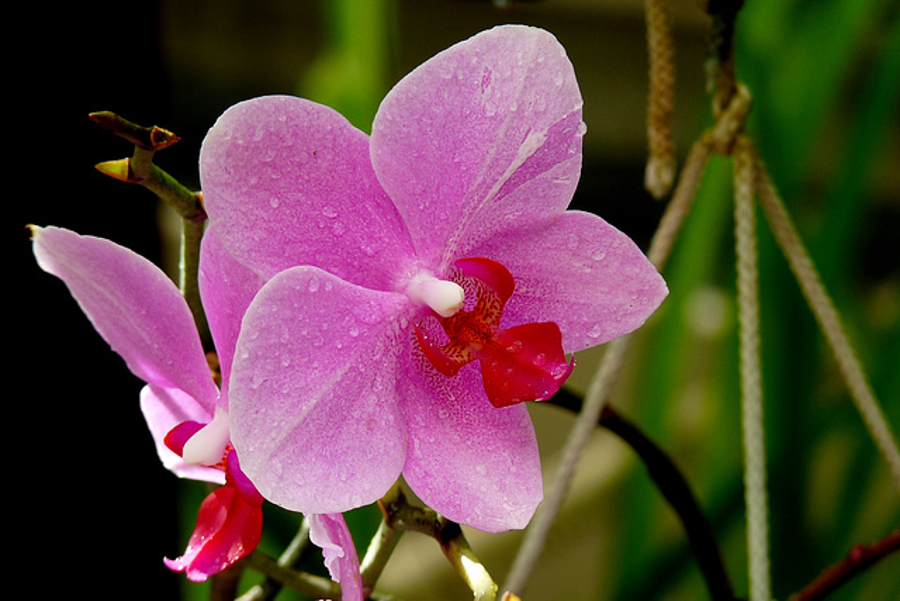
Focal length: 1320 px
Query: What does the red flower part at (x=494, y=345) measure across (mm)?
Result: 28 millimeters.
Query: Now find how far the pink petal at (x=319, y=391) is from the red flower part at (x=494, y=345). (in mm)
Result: 31 millimeters.
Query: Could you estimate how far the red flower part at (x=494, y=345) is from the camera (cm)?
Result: 23 centimeters.
